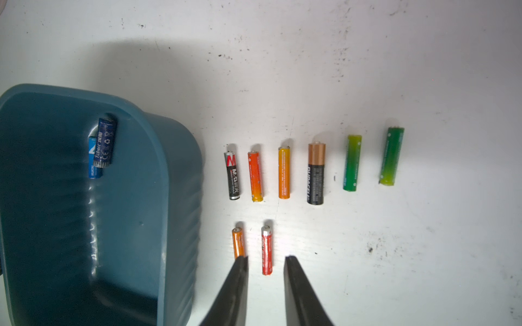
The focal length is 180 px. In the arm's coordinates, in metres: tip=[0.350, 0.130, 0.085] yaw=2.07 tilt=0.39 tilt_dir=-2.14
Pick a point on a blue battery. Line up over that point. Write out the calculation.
Blue battery: pixel (106, 125)
Where the gripper would land: (277, 209)
Offset right in the picture: about -0.171 m
Offset up in the picture: about 0.074 m
Picture right, in the arm's axes = (cos(yaw), sin(yaw)) = (cos(2.07), sin(2.07)) = (-0.479, 0.878)
Picture up, in the arm's axes = (-sin(yaw), cos(yaw)) = (-0.878, -0.479)
Move = offset right * picture right + offset up * picture up = -0.171 * (-0.479, 0.878) + 0.074 * (-0.878, -0.479) = (0.017, -0.186) m
New position = tip + move = (0.350, 0.130) + (0.017, -0.186) = (0.367, -0.056) m
Distance to move = sqrt(0.017^2 + (-0.186)^2) = 0.187 m
Lined up to begin with (within 0.02 m)? 0.187 >= 0.02, so no
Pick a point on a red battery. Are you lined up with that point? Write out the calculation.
Red battery: pixel (265, 230)
Where the gripper would land: (277, 209)
Offset right in the picture: about -0.010 m
Offset up in the picture: about -0.017 m
Picture right, in the arm's axes = (cos(yaw), sin(yaw)) = (cos(2.07), sin(2.07)) = (-0.479, 0.878)
Picture up, in the arm's axes = (-sin(yaw), cos(yaw)) = (-0.878, -0.479)
Move = offset right * picture right + offset up * picture up = -0.010 * (-0.479, 0.878) + (-0.017) * (-0.878, -0.479) = (0.020, -0.001) m
New position = tip + move = (0.350, 0.130) + (0.020, -0.001) = (0.370, 0.129) m
Distance to move = sqrt(0.020^2 + (-0.001)^2) = 0.02002 m
Lined up (within 0.02 m)? 0.02002 >= 0.02, so no
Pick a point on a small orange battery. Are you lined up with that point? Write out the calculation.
Small orange battery: pixel (254, 164)
Where the gripper would land: (277, 209)
Offset right in the picture: about -0.021 m
Offset up in the picture: about 0.040 m
Picture right, in the arm's axes = (cos(yaw), sin(yaw)) = (cos(2.07), sin(2.07)) = (-0.479, 0.878)
Picture up, in the arm's axes = (-sin(yaw), cos(yaw)) = (-0.878, -0.479)
Move = offset right * picture right + offset up * picture up = -0.021 * (-0.479, 0.878) + 0.040 * (-0.878, -0.479) = (-0.025, -0.038) m
New position = tip + move = (0.350, 0.130) + (-0.025, -0.038) = (0.325, 0.092) m
Distance to move = sqrt((-0.025)^2 + (-0.038)^2) = 0.045 m
Lined up (within 0.02 m)? 0.045 >= 0.02, so no
